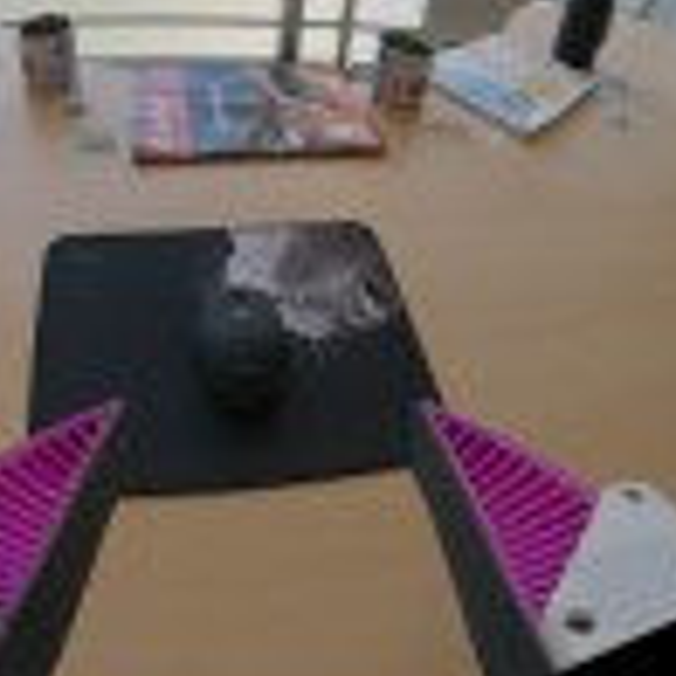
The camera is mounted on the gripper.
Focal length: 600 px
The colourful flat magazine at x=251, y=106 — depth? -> 0.661 meters
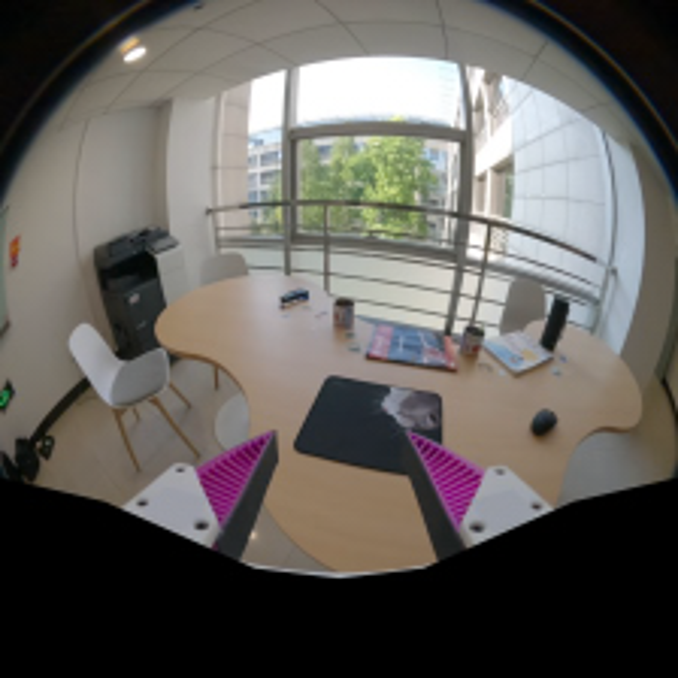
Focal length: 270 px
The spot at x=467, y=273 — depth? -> 1.883 meters
